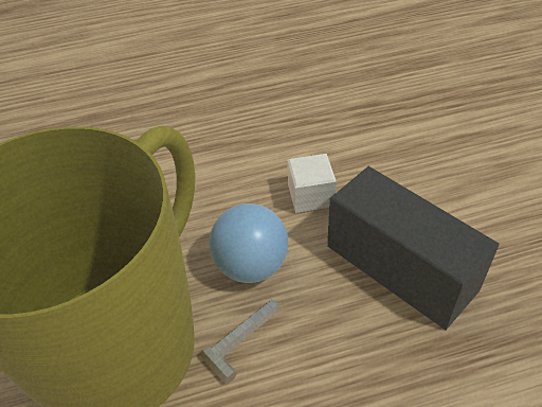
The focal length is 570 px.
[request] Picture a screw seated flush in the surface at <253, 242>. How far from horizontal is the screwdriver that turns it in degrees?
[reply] 52°
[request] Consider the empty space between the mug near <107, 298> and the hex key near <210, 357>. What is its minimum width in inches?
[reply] 0.2 inches
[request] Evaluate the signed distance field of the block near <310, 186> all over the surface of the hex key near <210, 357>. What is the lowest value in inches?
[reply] 2.5 inches
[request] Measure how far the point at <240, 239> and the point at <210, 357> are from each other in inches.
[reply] 2.4 inches
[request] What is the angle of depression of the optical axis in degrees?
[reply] 48°
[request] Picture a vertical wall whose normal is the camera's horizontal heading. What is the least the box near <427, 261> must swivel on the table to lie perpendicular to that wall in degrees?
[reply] 43°
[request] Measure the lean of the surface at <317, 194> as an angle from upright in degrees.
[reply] 0°
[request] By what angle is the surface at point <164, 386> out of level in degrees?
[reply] 85°
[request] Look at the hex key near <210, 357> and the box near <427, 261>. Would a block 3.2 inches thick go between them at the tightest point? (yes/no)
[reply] no
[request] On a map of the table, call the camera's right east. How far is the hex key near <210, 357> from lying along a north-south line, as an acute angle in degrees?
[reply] 50°
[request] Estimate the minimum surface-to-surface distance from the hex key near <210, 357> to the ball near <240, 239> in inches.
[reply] 0.4 inches
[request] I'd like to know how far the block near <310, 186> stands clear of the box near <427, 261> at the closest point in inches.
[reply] 0.6 inches
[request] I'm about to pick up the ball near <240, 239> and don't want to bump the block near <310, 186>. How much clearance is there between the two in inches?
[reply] 1.0 inches
